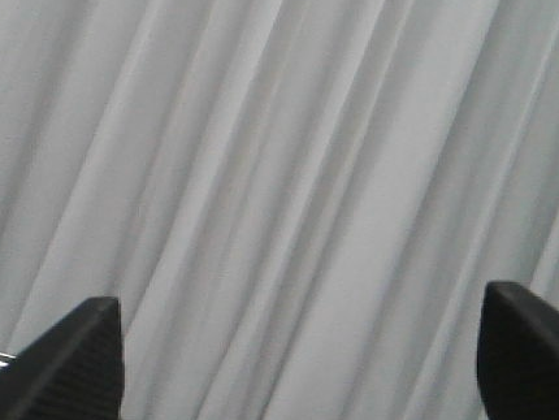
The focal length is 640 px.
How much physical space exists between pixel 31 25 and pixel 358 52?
39.3cm

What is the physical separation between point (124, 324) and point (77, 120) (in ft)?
0.859

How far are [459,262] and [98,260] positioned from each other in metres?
0.494

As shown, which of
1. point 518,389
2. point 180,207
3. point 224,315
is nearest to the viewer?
point 518,389

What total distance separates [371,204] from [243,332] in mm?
240

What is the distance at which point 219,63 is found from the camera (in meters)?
0.784

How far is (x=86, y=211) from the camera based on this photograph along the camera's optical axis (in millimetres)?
772

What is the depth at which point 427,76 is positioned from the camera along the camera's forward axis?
0.850m

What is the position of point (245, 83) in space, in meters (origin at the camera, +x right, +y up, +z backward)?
(-0.043, 0.156, -0.788)

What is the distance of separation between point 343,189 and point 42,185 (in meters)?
0.384

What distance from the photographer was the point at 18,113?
74.2 cm

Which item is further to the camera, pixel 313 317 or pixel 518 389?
pixel 313 317

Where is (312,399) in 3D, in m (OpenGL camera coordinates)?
(0.046, -0.260, -0.901)

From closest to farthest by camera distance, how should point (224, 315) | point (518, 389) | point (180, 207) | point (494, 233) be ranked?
point (518, 389)
point (180, 207)
point (224, 315)
point (494, 233)

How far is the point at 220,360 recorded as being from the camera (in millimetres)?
865

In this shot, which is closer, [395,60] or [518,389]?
[518,389]

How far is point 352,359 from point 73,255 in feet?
1.302

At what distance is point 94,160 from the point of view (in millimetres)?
756

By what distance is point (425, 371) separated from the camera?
0.934 metres

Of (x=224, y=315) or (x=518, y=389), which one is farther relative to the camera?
(x=224, y=315)

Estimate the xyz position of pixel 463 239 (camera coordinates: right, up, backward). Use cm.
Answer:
(26.3, -4.3, -91.7)

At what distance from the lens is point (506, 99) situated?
892 millimetres

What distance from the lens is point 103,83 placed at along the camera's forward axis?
30.12 inches
